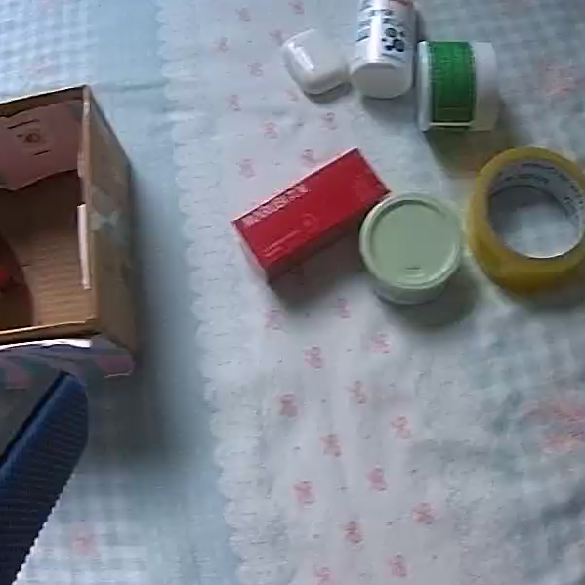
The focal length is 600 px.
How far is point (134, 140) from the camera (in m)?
0.464
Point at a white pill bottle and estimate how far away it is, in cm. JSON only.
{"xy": [384, 35], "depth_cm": 44.7}
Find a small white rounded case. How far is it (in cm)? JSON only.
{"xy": [314, 62], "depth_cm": 47.0}
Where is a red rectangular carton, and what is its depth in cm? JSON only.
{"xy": [311, 214], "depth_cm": 39.9}
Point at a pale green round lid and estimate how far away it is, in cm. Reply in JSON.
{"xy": [412, 245], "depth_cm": 39.1}
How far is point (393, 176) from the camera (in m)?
0.449
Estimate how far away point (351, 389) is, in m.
0.383
